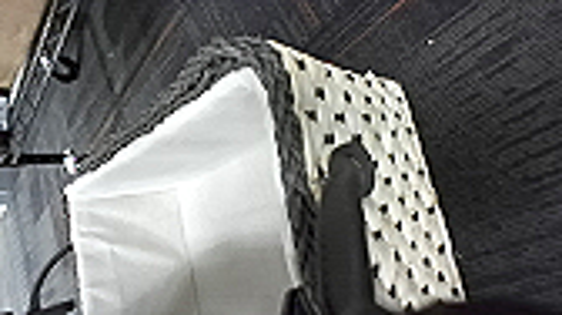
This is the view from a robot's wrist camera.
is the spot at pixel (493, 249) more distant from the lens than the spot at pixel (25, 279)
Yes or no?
no
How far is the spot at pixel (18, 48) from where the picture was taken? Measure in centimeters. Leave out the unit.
46.2
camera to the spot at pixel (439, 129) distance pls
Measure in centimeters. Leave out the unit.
30.2
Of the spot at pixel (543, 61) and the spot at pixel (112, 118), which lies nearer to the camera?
spot at pixel (543, 61)
